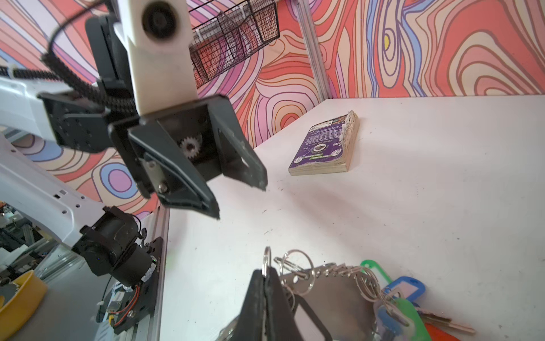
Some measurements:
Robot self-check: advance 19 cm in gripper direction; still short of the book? Yes
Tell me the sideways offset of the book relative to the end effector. Right: 14.9 cm
